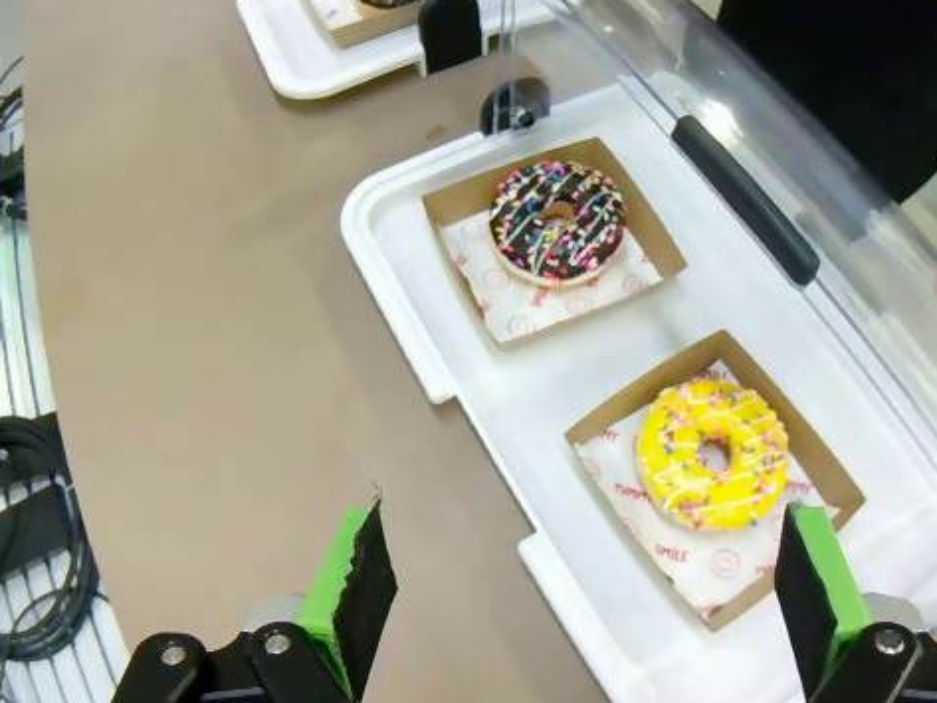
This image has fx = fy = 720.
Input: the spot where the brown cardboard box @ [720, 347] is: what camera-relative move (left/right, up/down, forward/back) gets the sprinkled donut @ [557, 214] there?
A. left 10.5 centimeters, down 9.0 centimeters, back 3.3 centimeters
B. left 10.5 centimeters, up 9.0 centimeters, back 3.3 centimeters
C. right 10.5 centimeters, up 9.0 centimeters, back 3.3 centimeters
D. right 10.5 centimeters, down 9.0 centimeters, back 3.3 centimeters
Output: D
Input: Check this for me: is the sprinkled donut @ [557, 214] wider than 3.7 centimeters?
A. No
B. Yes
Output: B
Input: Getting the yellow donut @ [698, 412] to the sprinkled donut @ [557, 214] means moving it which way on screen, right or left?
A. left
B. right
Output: A
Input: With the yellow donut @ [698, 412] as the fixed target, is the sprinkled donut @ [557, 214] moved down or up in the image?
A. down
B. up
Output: A
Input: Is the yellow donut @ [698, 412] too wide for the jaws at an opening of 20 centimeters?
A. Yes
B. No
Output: B
